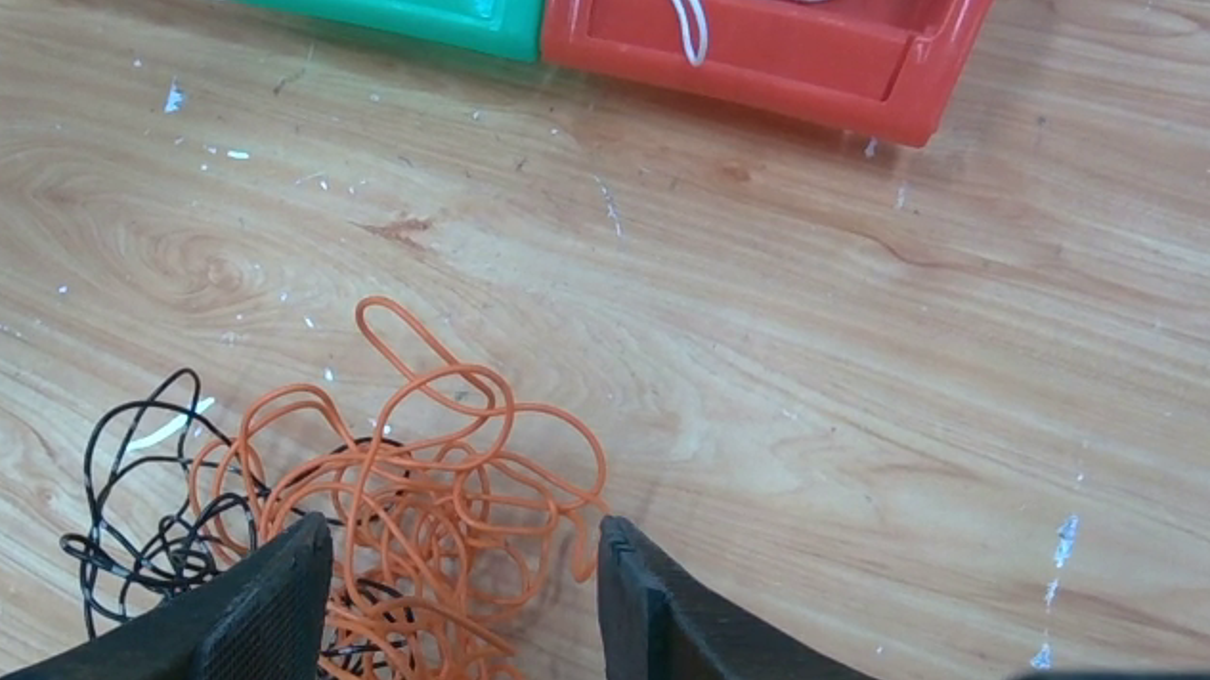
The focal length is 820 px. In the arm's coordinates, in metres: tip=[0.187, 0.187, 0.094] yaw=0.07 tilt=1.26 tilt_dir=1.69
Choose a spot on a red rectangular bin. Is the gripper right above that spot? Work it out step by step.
Red rectangular bin: pixel (847, 62)
Where the gripper would land: (521, 617)
Offset right in the picture ≈ 0.099 m
Offset up in the picture ≈ 0.145 m
Picture right, in the arm's axes = (cos(yaw), sin(yaw)) = (cos(0.07), sin(0.07)) = (0.998, 0.070)
Picture up, in the arm's axes = (-sin(yaw), cos(yaw)) = (-0.070, 0.998)
Move = offset right * picture right + offset up * picture up = 0.099 * (0.998, 0.070) + 0.145 * (-0.070, 0.998) = (0.089, 0.152) m
New position = tip + move = (0.187, 0.187) + (0.089, 0.152) = (0.276, 0.339) m
Length of the move = sqrt(0.089^2 + 0.152^2) = 0.176 m
Lined up (within 0.02 m)? 0.176 >= 0.02, so no
